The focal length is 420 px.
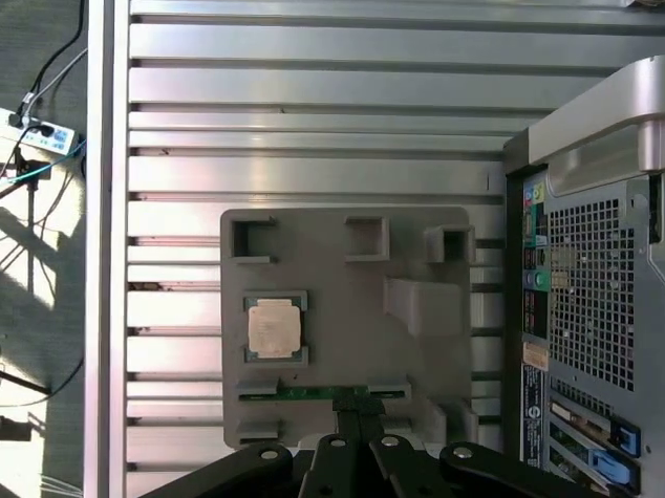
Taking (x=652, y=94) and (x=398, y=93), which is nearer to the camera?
(x=652, y=94)

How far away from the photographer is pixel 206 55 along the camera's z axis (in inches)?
14.59

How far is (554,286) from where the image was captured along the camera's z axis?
0.310m

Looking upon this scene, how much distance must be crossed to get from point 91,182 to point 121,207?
0.033 meters

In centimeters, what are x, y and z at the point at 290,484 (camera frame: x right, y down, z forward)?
(-1.0, 5.8, 10.1)

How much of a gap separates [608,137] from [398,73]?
0.185 m

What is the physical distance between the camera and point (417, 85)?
1.231 feet

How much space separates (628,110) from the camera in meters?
0.216

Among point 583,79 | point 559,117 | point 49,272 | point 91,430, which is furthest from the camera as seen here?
point 49,272

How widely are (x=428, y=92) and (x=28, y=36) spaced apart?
1343 millimetres

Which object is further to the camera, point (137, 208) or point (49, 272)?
point (49, 272)

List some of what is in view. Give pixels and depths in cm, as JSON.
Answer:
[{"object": "cpu", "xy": [274, 327], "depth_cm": 34.4}, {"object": "green memory stick", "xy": [323, 394], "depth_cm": 35.0}, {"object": "grey holder plate", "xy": [333, 264], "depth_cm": 36.2}]

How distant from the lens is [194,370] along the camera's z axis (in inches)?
14.28

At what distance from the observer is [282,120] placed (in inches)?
14.66

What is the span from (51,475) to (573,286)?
1.452 metres

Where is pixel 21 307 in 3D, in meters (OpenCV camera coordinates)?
(-0.886, 0.167, 1.165)

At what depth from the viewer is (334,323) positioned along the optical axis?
0.361 metres

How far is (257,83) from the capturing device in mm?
372
